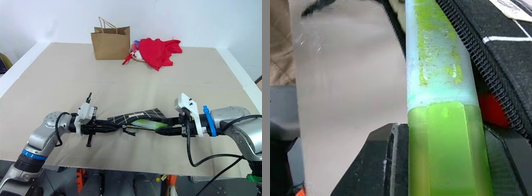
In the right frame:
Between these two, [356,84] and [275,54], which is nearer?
[356,84]

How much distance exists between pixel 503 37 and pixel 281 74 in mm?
889

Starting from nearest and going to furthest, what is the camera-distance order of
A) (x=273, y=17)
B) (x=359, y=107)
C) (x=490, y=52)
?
(x=490, y=52), (x=359, y=107), (x=273, y=17)

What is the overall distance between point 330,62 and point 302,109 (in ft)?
0.160

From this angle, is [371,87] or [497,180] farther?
[371,87]

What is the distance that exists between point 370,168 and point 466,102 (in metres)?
0.040

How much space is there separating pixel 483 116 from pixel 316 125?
0.547ft

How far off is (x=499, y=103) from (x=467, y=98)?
1.5cm

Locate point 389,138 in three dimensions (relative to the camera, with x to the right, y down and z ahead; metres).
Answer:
(-0.003, 0.012, 0.085)

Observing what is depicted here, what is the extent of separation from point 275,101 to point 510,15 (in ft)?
1.233

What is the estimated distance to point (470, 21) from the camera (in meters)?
0.112

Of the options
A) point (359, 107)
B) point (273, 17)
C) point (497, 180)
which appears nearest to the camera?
point (497, 180)

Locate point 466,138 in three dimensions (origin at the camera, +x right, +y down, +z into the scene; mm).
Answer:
(20, 12, 83)

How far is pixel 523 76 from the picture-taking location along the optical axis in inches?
4.00

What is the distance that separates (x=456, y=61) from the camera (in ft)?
0.339

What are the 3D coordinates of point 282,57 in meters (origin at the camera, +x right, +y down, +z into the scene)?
(-0.354, -0.123, 0.850)

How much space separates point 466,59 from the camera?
105 millimetres

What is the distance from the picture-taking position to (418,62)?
4.13 inches

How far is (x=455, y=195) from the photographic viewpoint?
75mm

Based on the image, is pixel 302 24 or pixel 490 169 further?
pixel 302 24

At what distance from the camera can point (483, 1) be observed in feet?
0.414

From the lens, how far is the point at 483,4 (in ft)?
0.409

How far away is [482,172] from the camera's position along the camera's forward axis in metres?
0.078
